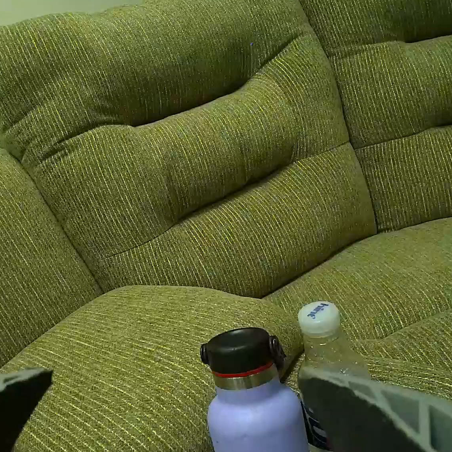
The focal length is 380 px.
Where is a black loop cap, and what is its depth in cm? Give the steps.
Pixel: (245, 350)
Edges: (237, 328), (246, 373)
Span in the image = √((246 - 237)² + (373 - 328)²) = 46 px
Physical span ≈ 3.3 cm
Distance from the camera = focal length × physical span / span in the image = 380 × 3.3 / 46 = 27.3 cm
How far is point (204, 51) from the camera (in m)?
0.74
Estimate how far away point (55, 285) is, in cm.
70.8
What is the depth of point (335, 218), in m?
0.81
